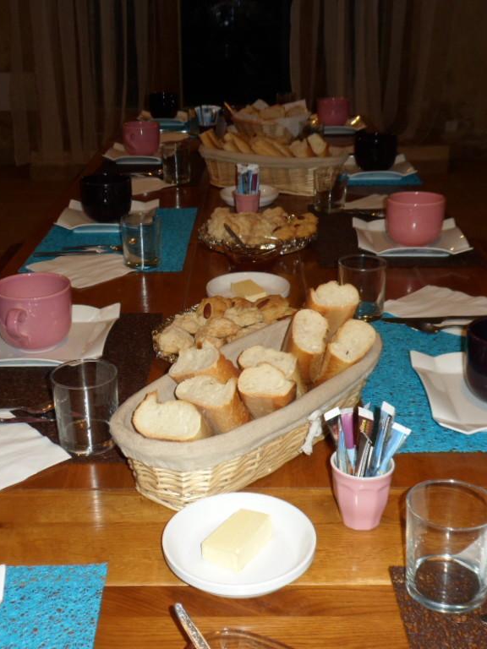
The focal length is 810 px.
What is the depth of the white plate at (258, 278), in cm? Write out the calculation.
Edges: (206, 284), (290, 284)
Physical size ≈ 14.9 cm
Size in pixels = 290 − 206 = 84 px
Depth = focal length × physical size / size in pixels = 810 × 14.9 / 84 = 143.7 cm
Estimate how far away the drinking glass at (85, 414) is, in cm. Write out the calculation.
Edges: (84, 359), (84, 457)
Physical size ≈ 12.3 cm
Size in pixels = 457 − 359 = 98 px
Depth = focal length × physical size / size in pixels = 810 × 12.3 / 98 = 101.7 cm
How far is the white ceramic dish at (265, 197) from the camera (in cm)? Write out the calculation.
Edges: (220, 197), (279, 194)
Physical size ≈ 14.6 cm
Size in pixels = √((279 − 220)² + (197 − 194)²) = 59 px
Depth = focal length × physical size / size in pixels = 810 × 14.6 / 59 = 200.4 cm
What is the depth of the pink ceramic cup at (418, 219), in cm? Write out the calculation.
Edges: (385, 218), (444, 218)
Physical size ≈ 12.2 cm
Size in pixels = 444 − 385 = 59 px
Depth = focal length × physical size / size in pixels = 810 × 12.2 / 59 = 167.5 cm
